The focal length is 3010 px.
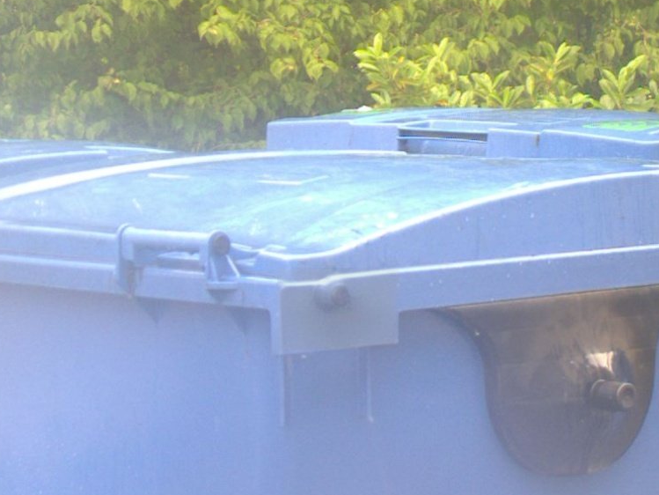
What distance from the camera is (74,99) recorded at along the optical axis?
10.7 m

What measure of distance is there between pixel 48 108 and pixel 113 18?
733mm

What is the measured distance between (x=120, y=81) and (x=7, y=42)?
2.08 feet

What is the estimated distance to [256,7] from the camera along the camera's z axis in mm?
9777

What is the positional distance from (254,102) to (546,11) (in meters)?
1.54

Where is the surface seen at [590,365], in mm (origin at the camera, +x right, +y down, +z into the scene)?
(362, 163, 4213)

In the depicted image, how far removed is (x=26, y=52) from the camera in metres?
10.6

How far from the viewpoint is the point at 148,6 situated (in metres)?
10.2

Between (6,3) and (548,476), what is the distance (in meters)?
7.00

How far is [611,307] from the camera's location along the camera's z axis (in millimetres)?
4188

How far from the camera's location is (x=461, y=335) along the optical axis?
402 centimetres

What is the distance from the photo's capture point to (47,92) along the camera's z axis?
10571 millimetres

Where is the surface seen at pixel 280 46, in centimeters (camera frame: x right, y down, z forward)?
(-15, -63, 945)

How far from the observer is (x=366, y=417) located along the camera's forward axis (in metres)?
4.02

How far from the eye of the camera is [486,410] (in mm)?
4087

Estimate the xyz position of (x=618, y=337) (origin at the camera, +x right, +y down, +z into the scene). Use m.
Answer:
(0.40, 0.12, 4.16)
